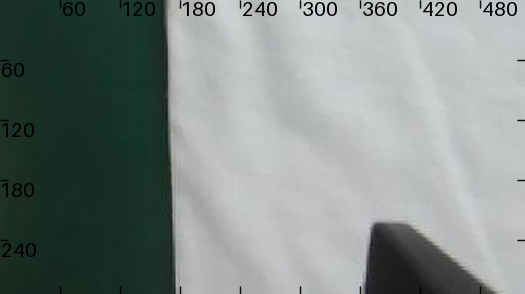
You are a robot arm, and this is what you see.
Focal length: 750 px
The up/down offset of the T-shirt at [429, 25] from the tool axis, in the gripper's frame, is 1.0 cm up.
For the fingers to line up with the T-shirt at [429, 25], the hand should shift 7.0 cm to the right.
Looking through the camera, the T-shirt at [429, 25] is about 21.4 cm away.
